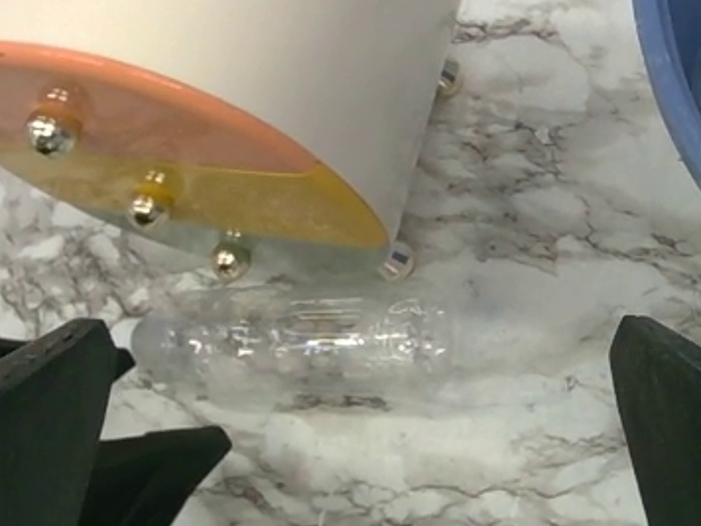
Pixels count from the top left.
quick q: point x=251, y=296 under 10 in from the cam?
no

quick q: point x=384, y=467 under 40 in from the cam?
yes

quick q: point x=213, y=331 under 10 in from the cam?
no

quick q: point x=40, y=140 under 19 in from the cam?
yes

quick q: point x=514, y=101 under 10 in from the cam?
no

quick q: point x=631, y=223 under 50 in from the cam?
yes

